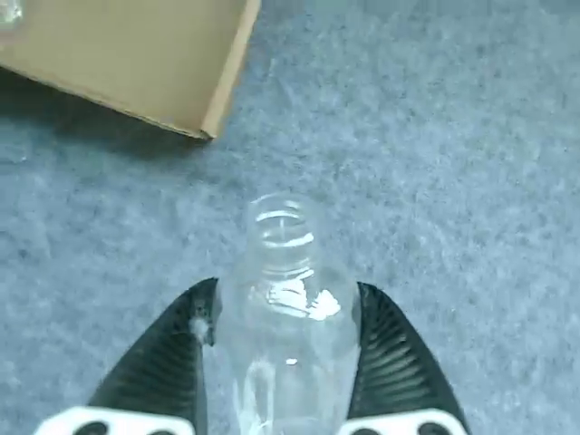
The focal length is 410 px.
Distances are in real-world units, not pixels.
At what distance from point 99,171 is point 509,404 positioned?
10.55 inches

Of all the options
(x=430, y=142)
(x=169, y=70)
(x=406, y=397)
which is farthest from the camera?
(x=430, y=142)

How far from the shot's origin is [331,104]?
21.9 centimetres

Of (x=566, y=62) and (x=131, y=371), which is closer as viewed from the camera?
(x=131, y=371)

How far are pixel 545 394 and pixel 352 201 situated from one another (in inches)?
6.72

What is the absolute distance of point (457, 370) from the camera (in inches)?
9.46

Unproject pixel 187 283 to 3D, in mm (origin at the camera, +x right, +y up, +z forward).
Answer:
(-60, -34, 216)

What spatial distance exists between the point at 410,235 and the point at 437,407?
0.521ft

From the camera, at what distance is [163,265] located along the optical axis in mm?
213

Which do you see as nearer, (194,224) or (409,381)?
(409,381)

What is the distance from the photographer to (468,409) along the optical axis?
243mm

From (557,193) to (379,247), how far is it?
113 mm

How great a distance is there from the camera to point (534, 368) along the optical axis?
0.248 m

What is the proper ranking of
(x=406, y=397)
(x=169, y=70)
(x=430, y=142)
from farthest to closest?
(x=430, y=142)
(x=169, y=70)
(x=406, y=397)

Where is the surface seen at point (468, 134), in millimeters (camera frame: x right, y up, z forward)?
(95, 47, 232)

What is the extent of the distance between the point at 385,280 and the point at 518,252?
8.2 cm

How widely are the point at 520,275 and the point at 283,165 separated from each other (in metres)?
0.154

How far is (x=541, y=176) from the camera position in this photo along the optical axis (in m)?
0.240

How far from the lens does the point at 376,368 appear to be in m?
0.090

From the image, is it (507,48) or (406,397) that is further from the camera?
(507,48)

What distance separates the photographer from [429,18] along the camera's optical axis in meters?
0.223

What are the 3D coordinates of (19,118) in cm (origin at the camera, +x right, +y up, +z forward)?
(-13.7, 4.9, 19.9)

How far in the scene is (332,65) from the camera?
0.715 feet
